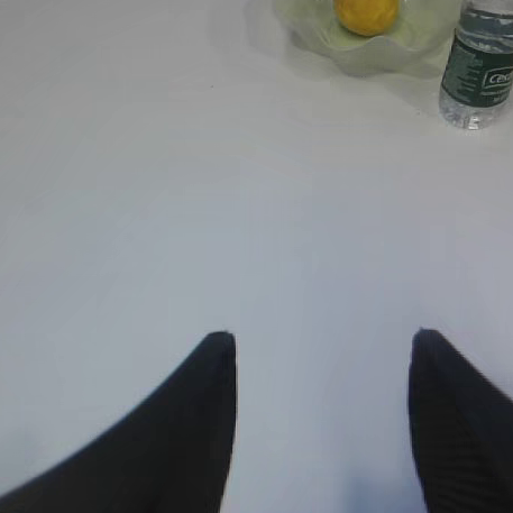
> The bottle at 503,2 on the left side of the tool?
nope
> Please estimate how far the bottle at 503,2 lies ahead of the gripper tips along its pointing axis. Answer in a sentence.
In the pointing direction, the distance still to close between the jaws and the bottle at 503,2 is 34.2 centimeters.
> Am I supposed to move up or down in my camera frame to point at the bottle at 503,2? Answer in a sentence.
To point right at the bottle at 503,2, the image-frame shift for the gripper is up.
